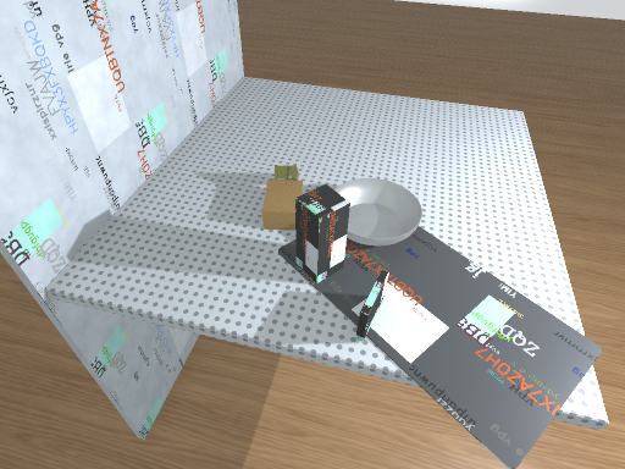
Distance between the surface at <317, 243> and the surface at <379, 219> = 22.8 centimetres
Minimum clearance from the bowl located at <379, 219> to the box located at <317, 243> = 3.1 centimetres
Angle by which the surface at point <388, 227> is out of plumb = 90 deg
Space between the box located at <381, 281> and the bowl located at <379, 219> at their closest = 9.1 centimetres
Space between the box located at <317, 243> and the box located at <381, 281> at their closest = 8.1 centimetres
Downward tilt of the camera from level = 44 deg
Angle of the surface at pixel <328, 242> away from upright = 0 deg
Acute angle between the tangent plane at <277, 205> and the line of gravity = 88 deg
